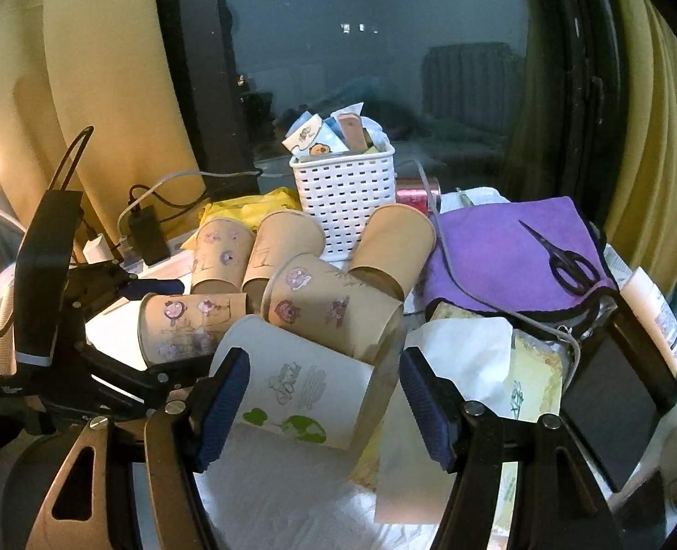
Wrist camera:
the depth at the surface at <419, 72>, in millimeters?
407 mm.
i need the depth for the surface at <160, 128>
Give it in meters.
0.254 m.
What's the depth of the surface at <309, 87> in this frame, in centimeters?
35.5 cm.
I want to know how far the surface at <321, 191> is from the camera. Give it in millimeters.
264 mm.
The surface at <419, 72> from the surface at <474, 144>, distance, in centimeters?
23.1 cm.
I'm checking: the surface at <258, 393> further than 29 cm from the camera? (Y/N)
N.
